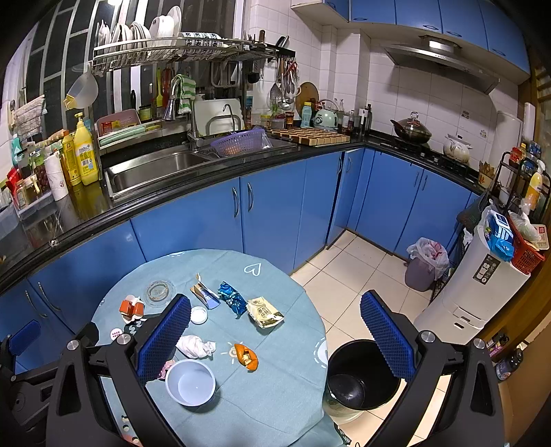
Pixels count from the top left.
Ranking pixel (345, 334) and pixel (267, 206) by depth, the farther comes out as pixel (345, 334).
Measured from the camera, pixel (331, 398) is 38.4 cm away.
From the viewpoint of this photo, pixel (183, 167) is 74.5 cm away.
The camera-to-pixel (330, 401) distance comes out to 40.3 cm.
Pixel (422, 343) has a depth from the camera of 6.3 cm.
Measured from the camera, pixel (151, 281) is 46.3 cm away.
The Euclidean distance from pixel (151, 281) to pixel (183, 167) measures 47.4 cm.
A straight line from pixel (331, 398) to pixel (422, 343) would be 48.4 cm long.
